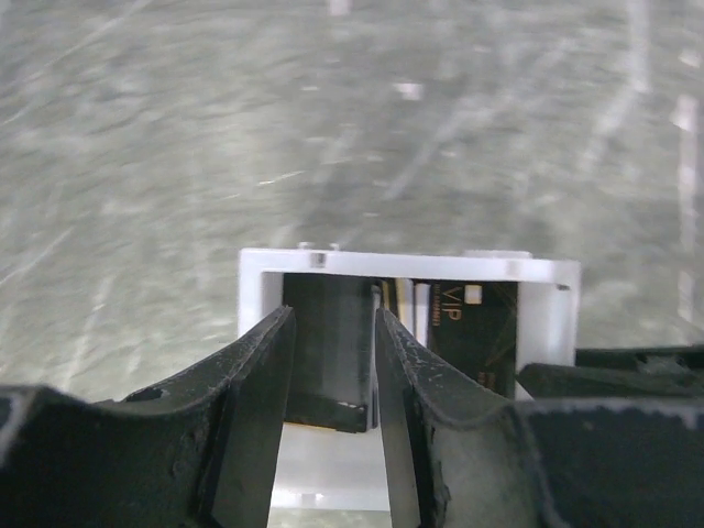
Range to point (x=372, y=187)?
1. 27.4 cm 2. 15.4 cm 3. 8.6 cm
1
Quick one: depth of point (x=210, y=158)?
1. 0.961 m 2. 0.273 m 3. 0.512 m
2
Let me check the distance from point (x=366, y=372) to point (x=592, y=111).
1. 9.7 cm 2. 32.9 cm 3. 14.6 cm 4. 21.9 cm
4
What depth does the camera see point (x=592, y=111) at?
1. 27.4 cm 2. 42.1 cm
1
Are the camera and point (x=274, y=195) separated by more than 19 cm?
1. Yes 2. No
1
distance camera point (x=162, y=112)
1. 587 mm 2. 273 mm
2
